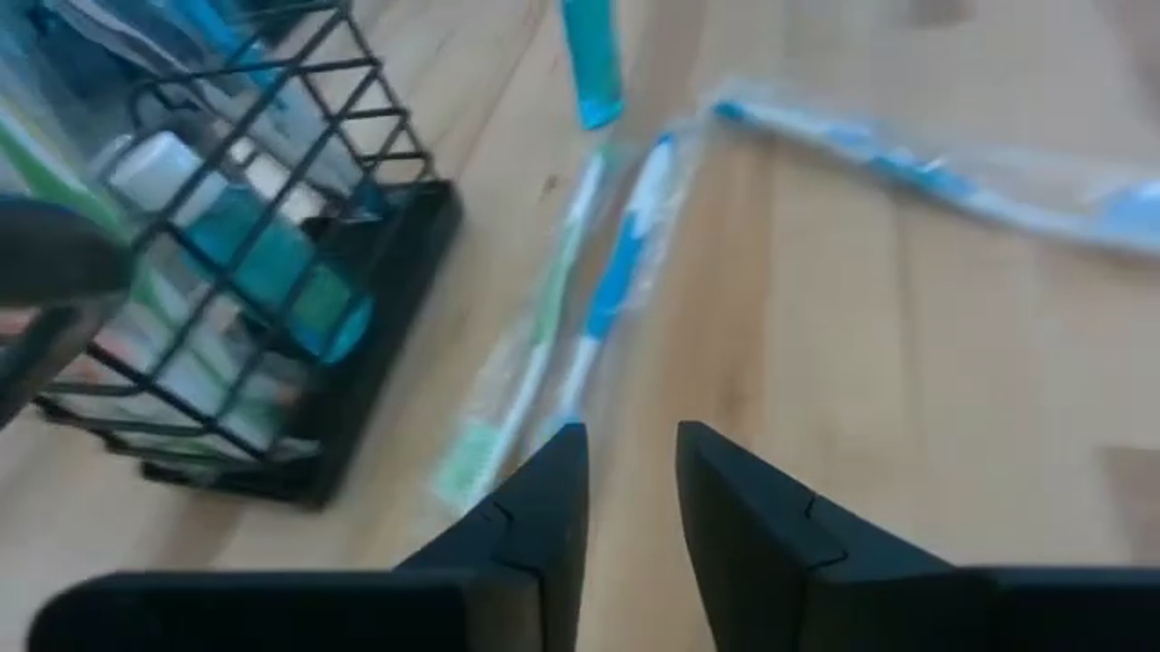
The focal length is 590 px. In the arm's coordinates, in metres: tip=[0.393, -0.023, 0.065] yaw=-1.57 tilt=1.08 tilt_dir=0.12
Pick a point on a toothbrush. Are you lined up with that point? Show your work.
Toothbrush: at (1121, 229)
Where the gripper would land if lowered straight down: (678, 566)
Error right in the picture ≈ 0.157 m
Error up in the picture ≈ 0.094 m
Picture right, in the arm's axes = (cos(yaw), sin(yaw)) = (cos(-1.57), sin(-1.57)) = (0.001, -1.000)
Picture up, in the arm's axes = (-sin(yaw), cos(yaw)) = (1.000, 0.001)
Move = error right × picture right + error up × picture up = 0.157 × (0.001, -1.000) + 0.094 × (1.000, 0.001) = (0.094, -0.157) m
New position = tip + move = (0.393, -0.023) + (0.094, -0.157) = (0.487, -0.180) m
Distance to move = √(0.094² + (-0.157)²) = 0.183 m
Lined up (within 0.02 m)? 0.183 ≥ 0.02, so no
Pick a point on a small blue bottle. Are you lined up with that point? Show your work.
Small blue bottle: at (599, 78)
Where the gripper would land if lowered straight down: (678, 566)
Error right in the picture ≈ -0.012 m
Error up in the picture ≈ 0.219 m
Picture right, in the arm's axes = (cos(yaw), sin(yaw)) = (cos(-1.57), sin(-1.57)) = (0.001, -1.000)
Picture up, in the arm's axes = (-sin(yaw), cos(yaw)) = (1.000, 0.001)
Move = error right × picture right + error up × picture up = -0.012 × (0.001, -1.000) + 0.219 × (1.000, 0.001) = (0.219, 0.012) m
New position = tip + move = (0.393, -0.023) + (0.219, 0.012) = (0.612, -0.011) m
Distance to move = √(0.219² + 0.012²) = 0.219 m
Lined up (within 0.02 m)? 0.219 ≥ 0.02, so no
